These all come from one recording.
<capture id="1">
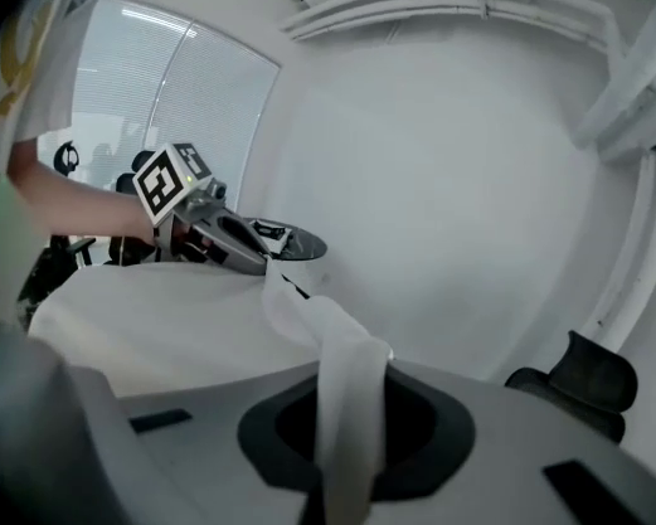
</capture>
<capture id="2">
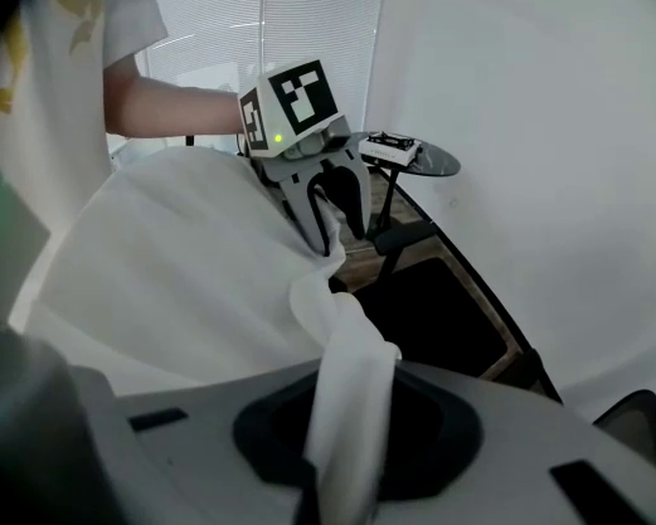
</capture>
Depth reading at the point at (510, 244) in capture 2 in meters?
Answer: 0.89
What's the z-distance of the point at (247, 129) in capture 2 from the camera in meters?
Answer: 0.15
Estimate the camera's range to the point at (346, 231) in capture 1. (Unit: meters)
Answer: 1.58
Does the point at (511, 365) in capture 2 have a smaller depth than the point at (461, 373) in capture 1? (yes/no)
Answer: yes
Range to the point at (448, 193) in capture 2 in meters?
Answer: 1.31
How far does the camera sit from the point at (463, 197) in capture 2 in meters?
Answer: 1.18
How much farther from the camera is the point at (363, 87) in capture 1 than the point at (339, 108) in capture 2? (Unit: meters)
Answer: 1.19
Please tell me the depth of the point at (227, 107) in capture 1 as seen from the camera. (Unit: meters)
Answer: 1.63
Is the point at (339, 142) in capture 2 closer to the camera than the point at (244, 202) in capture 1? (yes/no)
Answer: yes
